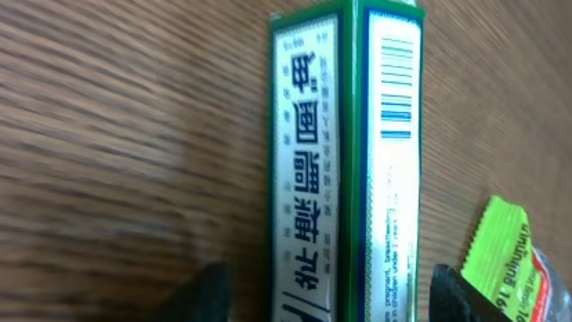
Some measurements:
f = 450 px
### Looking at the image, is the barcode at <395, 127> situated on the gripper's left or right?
right

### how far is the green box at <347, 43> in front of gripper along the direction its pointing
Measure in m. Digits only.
0.014

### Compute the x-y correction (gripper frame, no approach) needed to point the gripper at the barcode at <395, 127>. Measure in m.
0.014 right, 0.032 up

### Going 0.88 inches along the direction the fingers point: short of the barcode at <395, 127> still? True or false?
false

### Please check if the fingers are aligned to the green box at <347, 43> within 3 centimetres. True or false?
false

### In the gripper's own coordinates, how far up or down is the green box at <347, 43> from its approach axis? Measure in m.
0.048 up

